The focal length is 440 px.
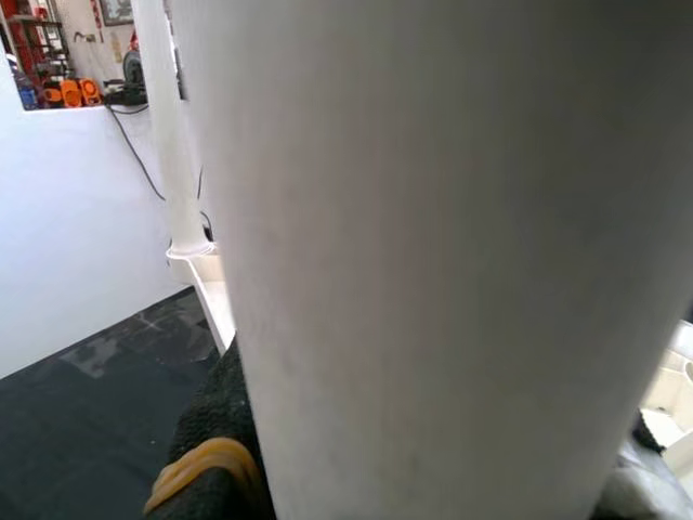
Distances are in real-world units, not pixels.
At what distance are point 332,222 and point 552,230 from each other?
2.3 cm

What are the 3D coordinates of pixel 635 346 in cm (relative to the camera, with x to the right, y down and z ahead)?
(3.5, 1.1, 5.3)

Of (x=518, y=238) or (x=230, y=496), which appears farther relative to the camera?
(x=230, y=496)

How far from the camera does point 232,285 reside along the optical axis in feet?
0.211

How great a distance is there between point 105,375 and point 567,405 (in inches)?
17.86

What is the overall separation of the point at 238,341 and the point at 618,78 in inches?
2.34

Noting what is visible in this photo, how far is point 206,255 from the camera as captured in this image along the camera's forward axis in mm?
586

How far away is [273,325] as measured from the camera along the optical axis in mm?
59

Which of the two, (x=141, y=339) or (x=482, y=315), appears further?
(x=141, y=339)

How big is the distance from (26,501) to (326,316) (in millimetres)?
358

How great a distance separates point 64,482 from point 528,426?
0.362 m

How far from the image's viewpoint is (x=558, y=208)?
43 mm

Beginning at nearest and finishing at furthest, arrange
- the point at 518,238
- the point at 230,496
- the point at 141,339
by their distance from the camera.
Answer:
the point at 518,238 → the point at 230,496 → the point at 141,339

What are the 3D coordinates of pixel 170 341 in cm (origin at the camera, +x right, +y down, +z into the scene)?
(-18.6, 9.3, 46.7)

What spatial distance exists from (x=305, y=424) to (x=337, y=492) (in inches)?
0.48

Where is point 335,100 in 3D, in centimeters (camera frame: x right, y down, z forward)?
(-0.1, -1.6, 4.5)

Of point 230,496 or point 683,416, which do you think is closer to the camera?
point 230,496

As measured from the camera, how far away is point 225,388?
75 millimetres

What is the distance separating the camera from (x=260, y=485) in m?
0.071

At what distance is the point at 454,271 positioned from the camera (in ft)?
0.154

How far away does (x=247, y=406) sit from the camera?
7.3 cm

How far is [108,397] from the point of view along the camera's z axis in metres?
0.387

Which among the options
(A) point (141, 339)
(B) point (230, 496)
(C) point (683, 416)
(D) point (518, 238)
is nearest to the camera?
(D) point (518, 238)
